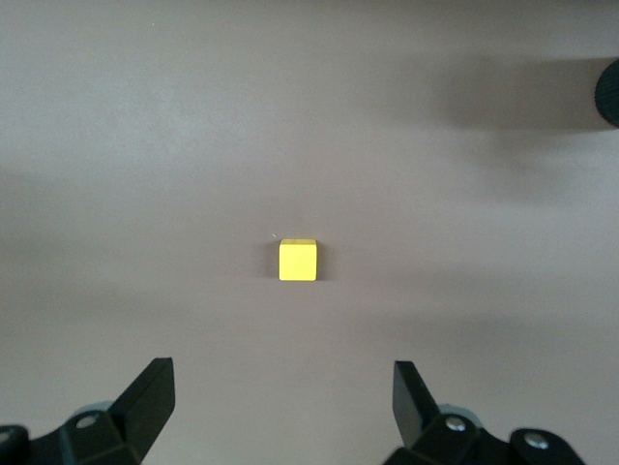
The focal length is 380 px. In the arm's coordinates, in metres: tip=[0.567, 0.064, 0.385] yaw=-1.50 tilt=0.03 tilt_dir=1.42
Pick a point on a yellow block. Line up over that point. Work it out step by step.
Yellow block: at (297, 252)
Where the gripper would land: (309, 251)
Error right in the picture ≈ -0.016 m
Error up in the picture ≈ -0.002 m
Picture right, in the arm's axes = (cos(yaw), sin(yaw)) = (cos(-1.50), sin(-1.50)) = (0.071, -0.997)
Picture up, in the arm's axes = (-sin(yaw), cos(yaw)) = (0.997, 0.071)
Move = error right × picture right + error up × picture up = -0.016 × (0.071, -0.997) + (-0.002) × (0.997, 0.071) = (-0.003, 0.016) m
Goal = tip + move = (0.567, 0.064) + (-0.003, 0.016) = (0.564, 0.080) m
Distance to move = √((-0.003)² + 0.016²) = 0.016 m
Lined up already (within 0.02 m)? 0.016 < 0.02, so yes
